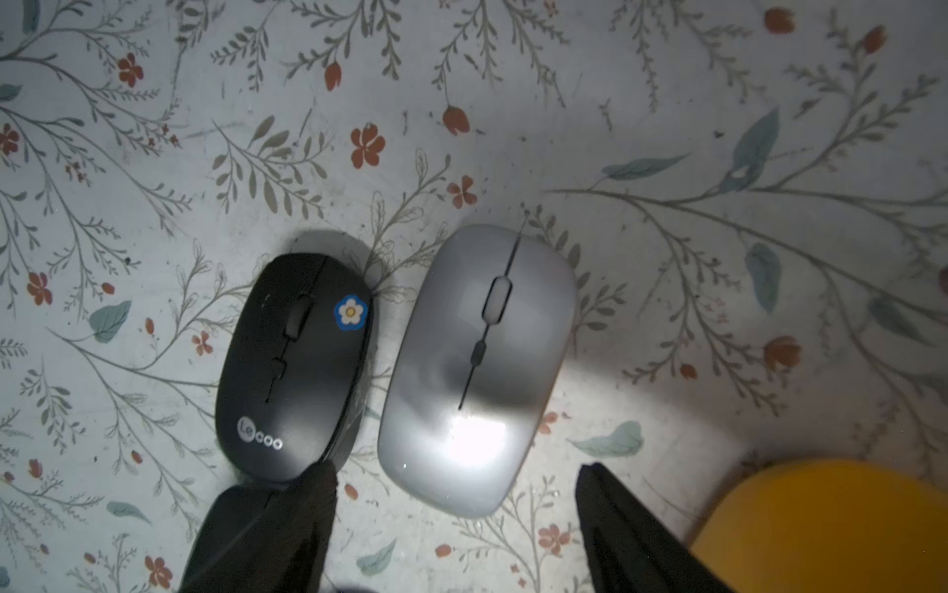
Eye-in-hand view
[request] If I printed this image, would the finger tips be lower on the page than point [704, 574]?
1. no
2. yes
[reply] 1. no
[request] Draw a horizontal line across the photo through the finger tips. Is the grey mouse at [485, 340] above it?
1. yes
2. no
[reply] 1. yes
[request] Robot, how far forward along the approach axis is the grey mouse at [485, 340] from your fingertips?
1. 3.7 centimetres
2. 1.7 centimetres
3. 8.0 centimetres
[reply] 1. 3.7 centimetres
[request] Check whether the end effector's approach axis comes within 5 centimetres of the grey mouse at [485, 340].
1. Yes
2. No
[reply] 1. Yes
